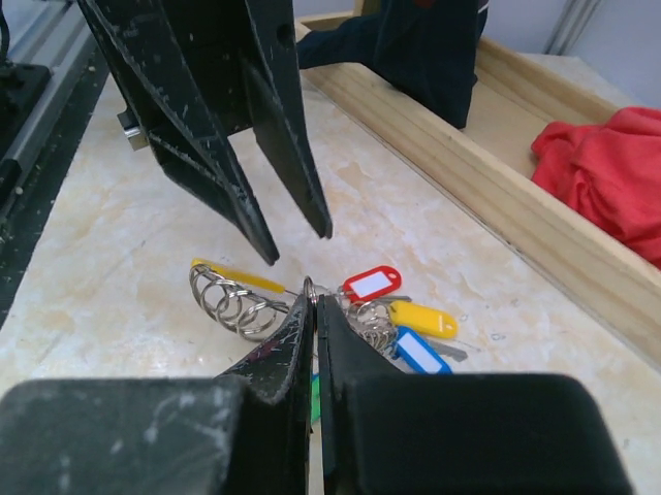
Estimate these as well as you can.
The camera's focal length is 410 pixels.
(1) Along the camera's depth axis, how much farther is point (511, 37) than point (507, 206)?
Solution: Roughly 36.6 cm.
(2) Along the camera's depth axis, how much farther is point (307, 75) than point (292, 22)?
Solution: Roughly 33.0 cm.
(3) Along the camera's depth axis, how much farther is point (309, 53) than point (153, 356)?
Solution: Roughly 19.8 cm.
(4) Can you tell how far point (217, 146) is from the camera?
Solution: Roughly 14.8 cm.
